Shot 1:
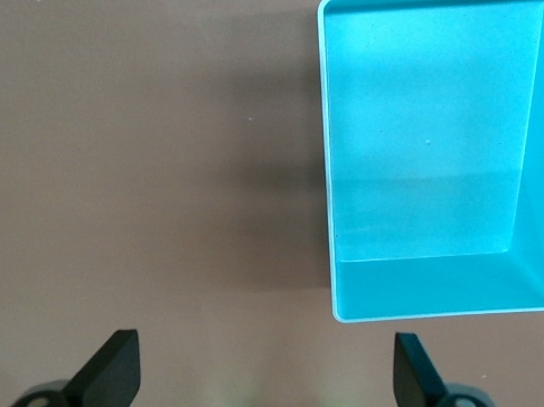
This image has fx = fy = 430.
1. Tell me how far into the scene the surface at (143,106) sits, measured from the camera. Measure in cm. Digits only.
47.4
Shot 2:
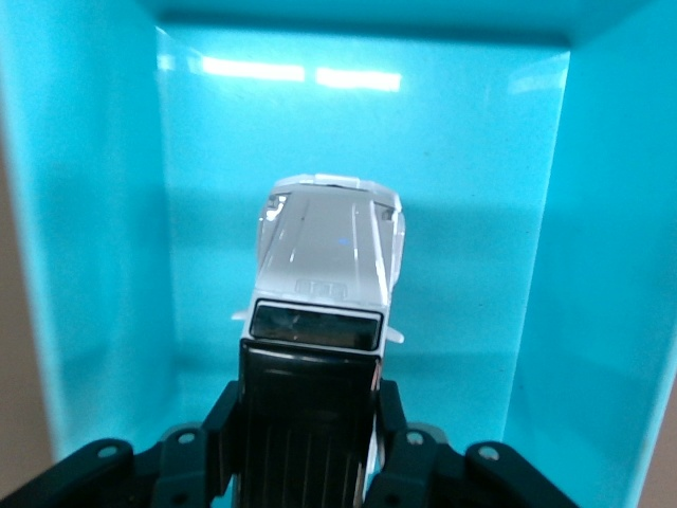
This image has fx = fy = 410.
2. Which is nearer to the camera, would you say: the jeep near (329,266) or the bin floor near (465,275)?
jeep
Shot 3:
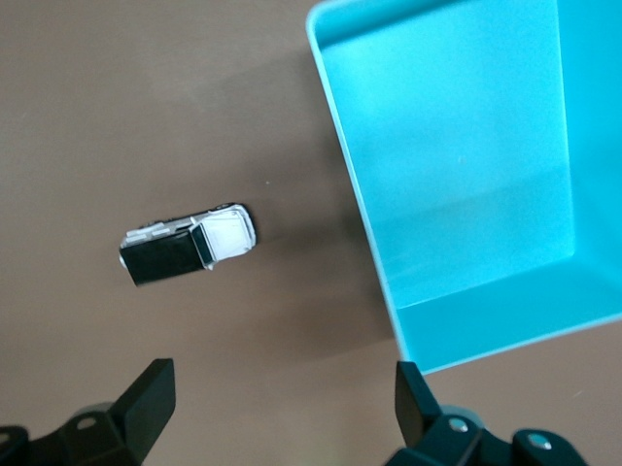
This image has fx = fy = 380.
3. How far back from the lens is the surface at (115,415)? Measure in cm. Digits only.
11.4
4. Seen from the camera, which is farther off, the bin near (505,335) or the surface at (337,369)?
surface at (337,369)
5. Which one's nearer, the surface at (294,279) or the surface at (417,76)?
surface at (417,76)
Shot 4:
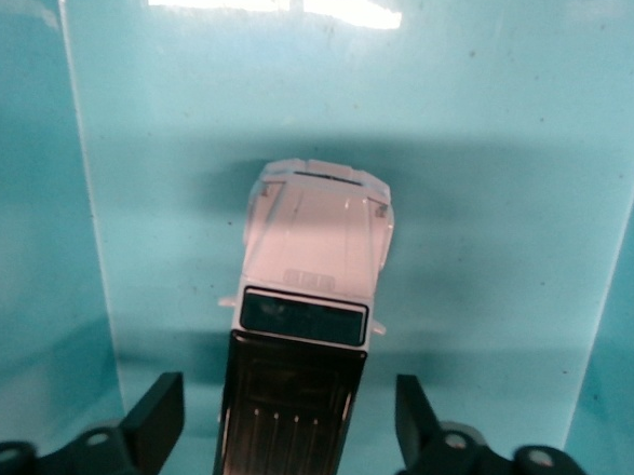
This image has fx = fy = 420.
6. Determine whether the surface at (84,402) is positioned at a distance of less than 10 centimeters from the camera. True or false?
False.
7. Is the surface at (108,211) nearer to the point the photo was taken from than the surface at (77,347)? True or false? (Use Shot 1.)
True.
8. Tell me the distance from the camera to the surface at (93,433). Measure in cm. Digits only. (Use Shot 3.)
10.2
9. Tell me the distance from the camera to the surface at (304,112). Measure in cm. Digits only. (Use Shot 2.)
22.4
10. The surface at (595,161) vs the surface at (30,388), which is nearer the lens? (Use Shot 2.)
surface at (595,161)
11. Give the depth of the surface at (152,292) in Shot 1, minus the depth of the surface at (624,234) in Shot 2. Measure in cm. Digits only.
40.2
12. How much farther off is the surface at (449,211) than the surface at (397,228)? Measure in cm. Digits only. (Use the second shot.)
8.8
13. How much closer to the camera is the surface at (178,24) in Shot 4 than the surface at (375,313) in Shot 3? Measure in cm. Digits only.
29.8
